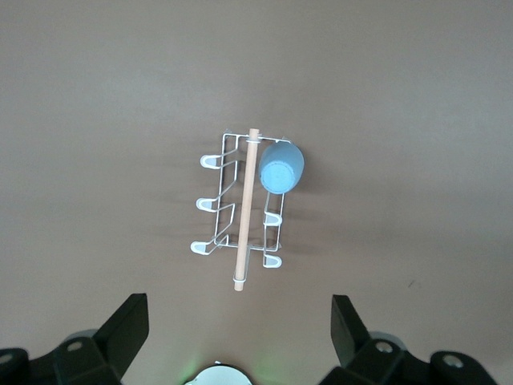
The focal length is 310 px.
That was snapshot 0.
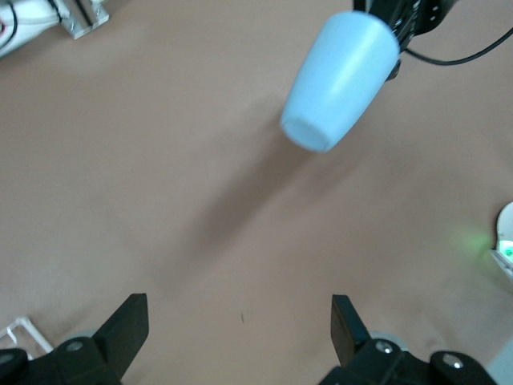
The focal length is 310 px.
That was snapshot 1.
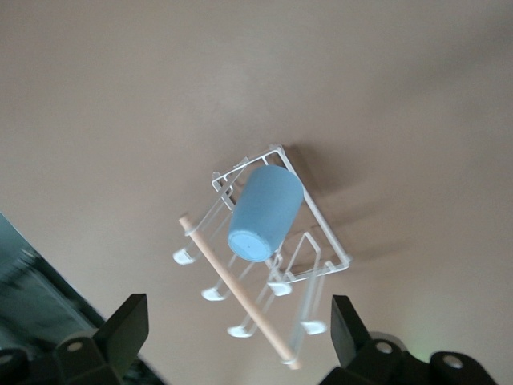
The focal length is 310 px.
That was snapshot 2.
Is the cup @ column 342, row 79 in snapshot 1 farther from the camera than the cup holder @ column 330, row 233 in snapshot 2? no
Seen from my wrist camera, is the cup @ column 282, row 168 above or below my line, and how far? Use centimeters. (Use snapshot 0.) up 7.7
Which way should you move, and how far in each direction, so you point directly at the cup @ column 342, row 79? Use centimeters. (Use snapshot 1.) right 10.0, up 17.3
